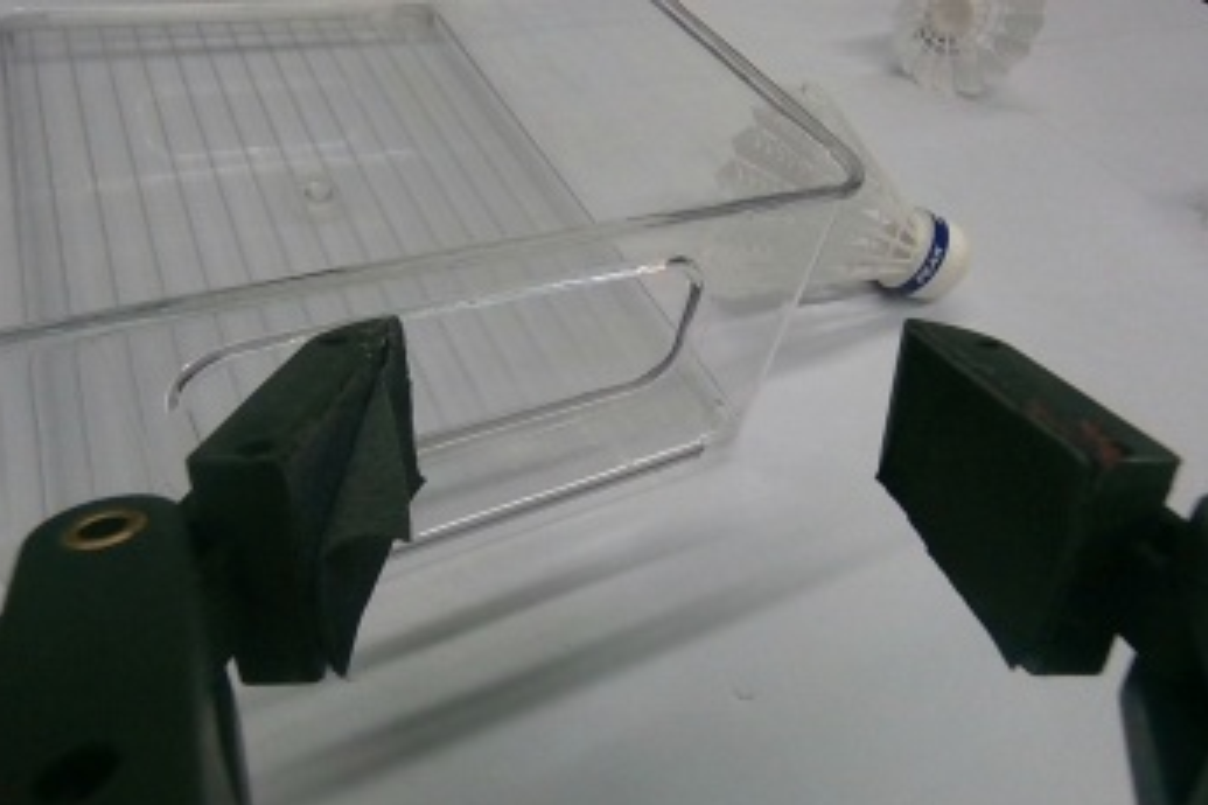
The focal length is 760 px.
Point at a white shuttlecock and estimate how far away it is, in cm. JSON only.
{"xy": [961, 40], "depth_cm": 36.6}
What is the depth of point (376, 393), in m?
0.092
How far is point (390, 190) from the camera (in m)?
0.238
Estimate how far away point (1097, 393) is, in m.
0.232
